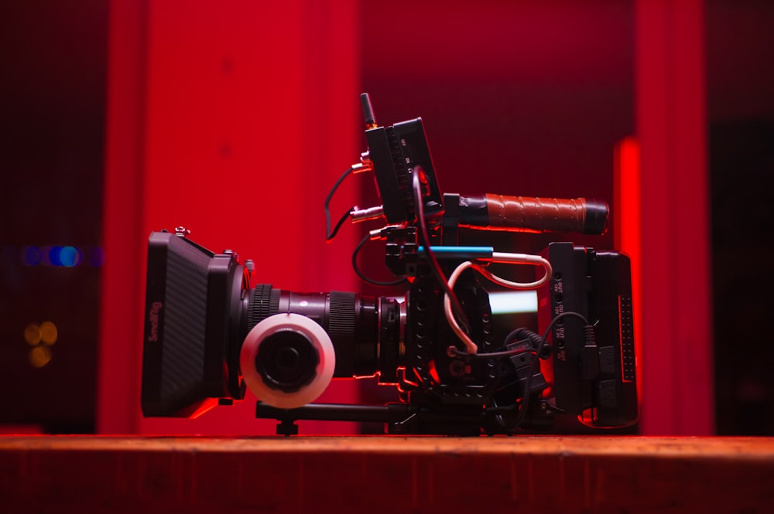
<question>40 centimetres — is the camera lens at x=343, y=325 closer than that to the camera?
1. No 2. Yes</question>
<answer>1.</answer>
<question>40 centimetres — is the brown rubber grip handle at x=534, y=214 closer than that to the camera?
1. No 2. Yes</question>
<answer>1.</answer>
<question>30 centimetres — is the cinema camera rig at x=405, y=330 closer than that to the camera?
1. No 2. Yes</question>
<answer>1.</answer>
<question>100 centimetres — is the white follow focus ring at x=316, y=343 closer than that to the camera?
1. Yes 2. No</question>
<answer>1.</answer>
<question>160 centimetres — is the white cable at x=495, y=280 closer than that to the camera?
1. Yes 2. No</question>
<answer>1.</answer>
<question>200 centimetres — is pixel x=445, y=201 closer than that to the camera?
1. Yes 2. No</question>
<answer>1.</answer>
